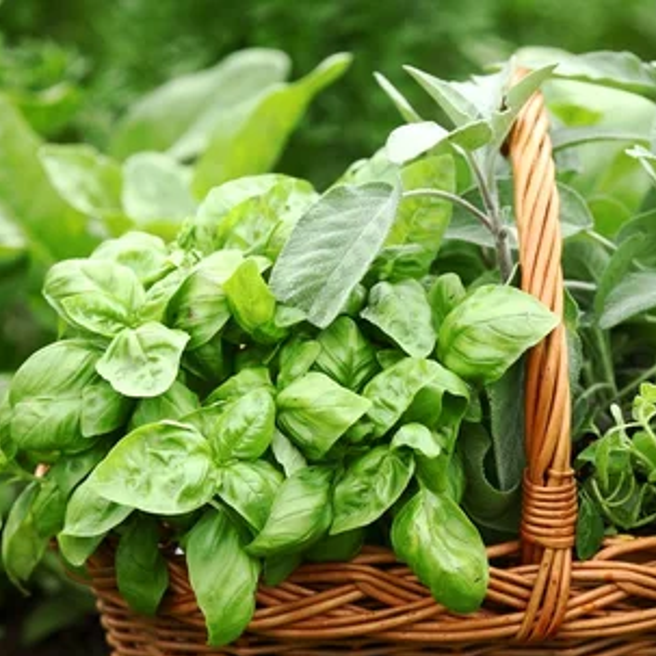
what depth is the basket rim at
A: 0.528 m B: 0.314 m C: 0.187 m D: 0.887 m
D

Determine whether the herb bunch near (256, 397) is positioned at a distance of less than 2 m from the camera.
A: Yes B: No
A

From this vantage point, how far off is the basket handle?
A: 1.552 m B: 5.151 m C: 2.827 m D: 0.852 m
D

Which is the far one, the surface at (89, 390) or the surface at (42, 626)?
A: the surface at (42, 626) B: the surface at (89, 390)
A

Tell me the distance from the viewpoint to the surface at (217, 561).
A: 0.851 m B: 0.448 m
A

what is distance of the surface at (386, 598) to the camera
A: 0.577 m B: 0.861 m
B

